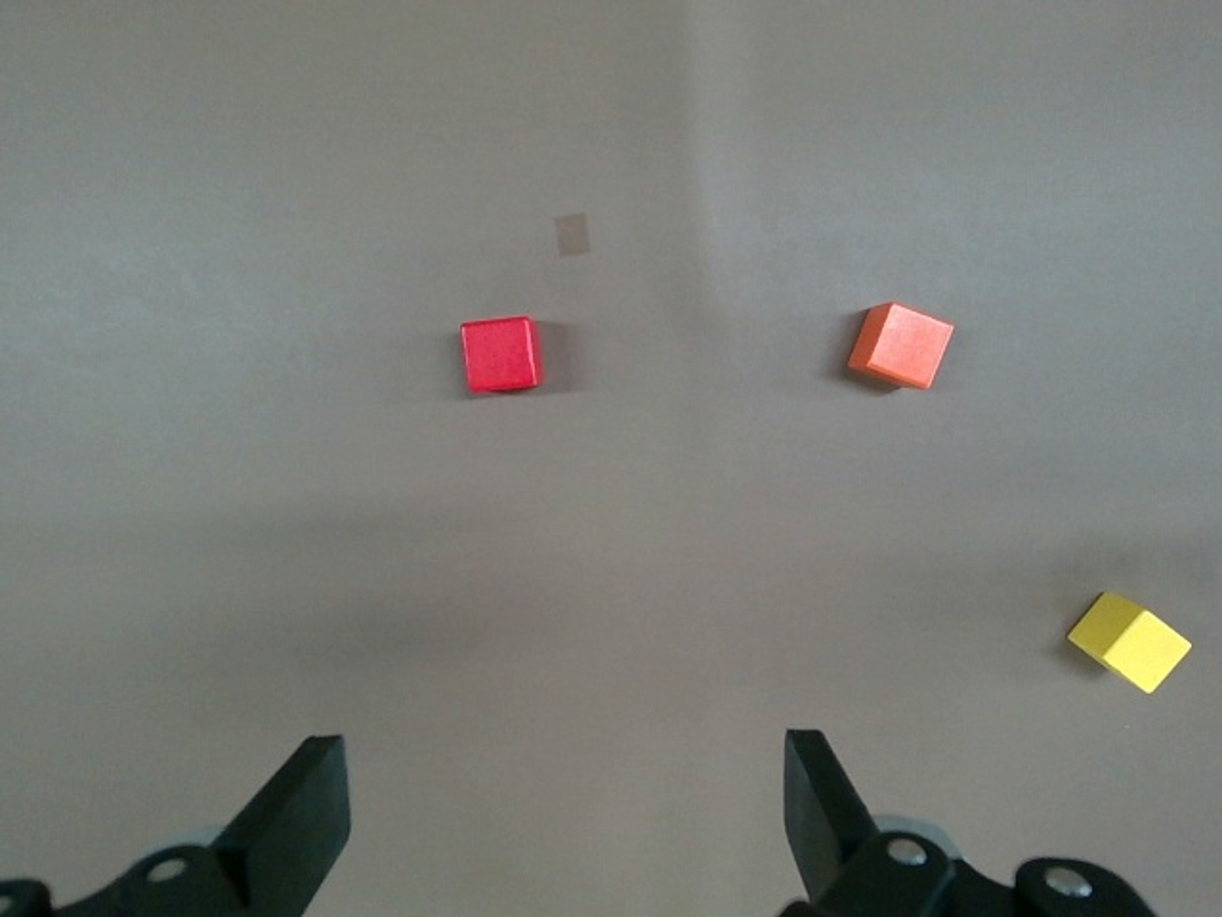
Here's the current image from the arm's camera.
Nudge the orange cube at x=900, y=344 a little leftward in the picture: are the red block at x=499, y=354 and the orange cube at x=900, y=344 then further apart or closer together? closer together
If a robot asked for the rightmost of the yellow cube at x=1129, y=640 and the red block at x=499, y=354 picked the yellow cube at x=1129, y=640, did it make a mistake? no
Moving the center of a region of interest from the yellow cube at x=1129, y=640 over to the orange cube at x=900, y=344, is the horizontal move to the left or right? left
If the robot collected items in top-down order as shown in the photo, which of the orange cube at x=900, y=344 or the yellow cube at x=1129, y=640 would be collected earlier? the orange cube
